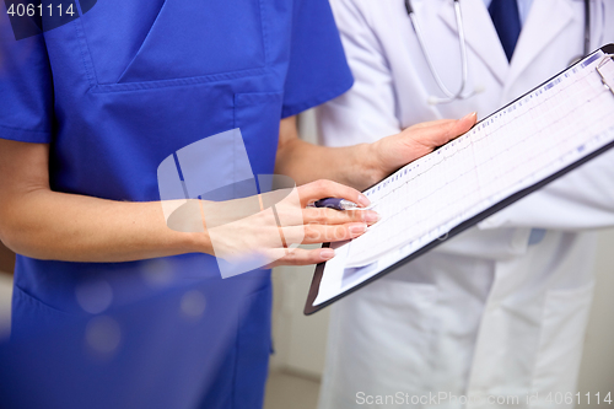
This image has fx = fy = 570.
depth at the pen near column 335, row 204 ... 54.0 centimeters
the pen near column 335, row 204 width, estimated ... 1.0 centimeters
